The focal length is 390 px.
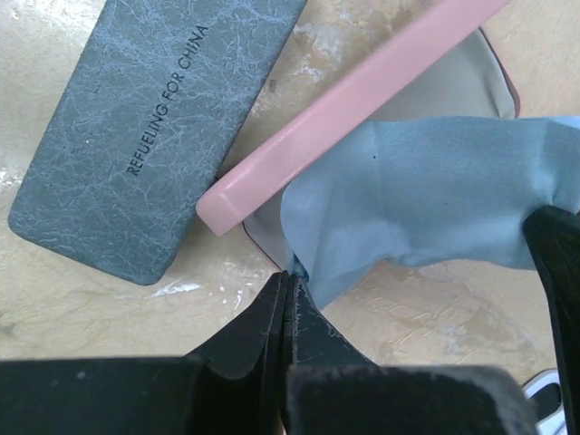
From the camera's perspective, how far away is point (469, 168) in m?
0.129

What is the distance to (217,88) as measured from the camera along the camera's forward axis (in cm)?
16.3

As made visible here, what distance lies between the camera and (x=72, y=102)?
0.506ft

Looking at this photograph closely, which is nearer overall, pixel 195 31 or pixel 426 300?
pixel 195 31

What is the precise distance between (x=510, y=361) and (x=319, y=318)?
238 mm

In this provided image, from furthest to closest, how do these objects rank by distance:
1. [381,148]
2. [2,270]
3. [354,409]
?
[2,270], [381,148], [354,409]

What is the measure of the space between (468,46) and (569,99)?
8.3 centimetres

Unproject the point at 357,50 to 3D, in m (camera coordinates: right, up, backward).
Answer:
(0.036, 0.088, -0.203)

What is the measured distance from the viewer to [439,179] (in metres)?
0.136

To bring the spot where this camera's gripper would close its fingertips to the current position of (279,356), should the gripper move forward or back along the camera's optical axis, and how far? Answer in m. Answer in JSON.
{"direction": "back", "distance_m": 0.069}

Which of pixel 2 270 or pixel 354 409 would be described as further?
pixel 2 270

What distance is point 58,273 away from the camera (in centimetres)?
20.1

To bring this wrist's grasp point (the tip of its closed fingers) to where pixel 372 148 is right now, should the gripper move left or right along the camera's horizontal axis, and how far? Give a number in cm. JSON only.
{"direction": "right", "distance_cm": 3.1}

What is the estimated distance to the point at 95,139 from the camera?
159 mm

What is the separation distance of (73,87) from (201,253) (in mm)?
97

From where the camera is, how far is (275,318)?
3.93 inches

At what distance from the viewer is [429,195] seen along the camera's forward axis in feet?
0.462

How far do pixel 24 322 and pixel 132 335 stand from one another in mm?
53

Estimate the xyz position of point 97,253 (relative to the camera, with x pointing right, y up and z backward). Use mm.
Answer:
(-81, -15, -168)

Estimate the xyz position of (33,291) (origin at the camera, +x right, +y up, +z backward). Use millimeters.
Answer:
(-129, -37, -201)

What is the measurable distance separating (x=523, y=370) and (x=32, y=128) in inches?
13.32

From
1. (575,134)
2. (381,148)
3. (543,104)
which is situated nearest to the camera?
(575,134)

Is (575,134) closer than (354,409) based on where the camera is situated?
No

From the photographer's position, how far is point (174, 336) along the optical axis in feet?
0.720

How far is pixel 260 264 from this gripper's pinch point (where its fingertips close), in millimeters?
73

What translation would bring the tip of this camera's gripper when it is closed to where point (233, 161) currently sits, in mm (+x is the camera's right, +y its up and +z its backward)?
(-28, 54, -56)

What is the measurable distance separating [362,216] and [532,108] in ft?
0.512
